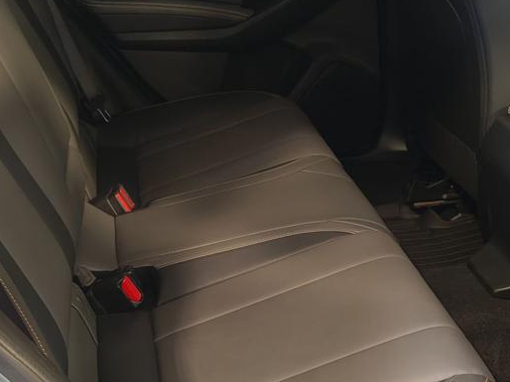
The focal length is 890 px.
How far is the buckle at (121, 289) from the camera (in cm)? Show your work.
Opposite edges: (84, 289), (159, 278)
Physical span: about 11.1 cm
Span in the image = sqrt((159 - 84)^2 + (289 - 278)^2) = 76 px
Depth = focal length * physical span / span in the image = 890 * 11.1 / 76 = 130.0 cm
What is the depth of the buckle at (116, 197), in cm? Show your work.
Opposite edges: (102, 210), (130, 191)
Physical span: about 6.0 cm
Span in the image = sqrt((130 - 102)^2 + (210 - 191)^2) = 34 px
Depth = focal length * physical span / span in the image = 890 * 6.0 / 34 = 157.1 cm
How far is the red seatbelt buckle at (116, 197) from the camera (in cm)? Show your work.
Opposite edges: (101, 210), (130, 191)
Physical span: about 6.0 cm
Span in the image = sqrt((130 - 101)^2 + (210 - 191)^2) = 35 px
Depth = focal length * physical span / span in the image = 890 * 6.0 / 35 = 152.6 cm
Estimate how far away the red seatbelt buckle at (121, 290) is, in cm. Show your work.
Opposite edges: (83, 289), (160, 278)
Physical span: about 11.2 cm
Span in the image = sqrt((160 - 83)^2 + (289 - 278)^2) = 78 px
Depth = focal length * physical span / span in the image = 890 * 11.2 / 78 = 127.8 cm
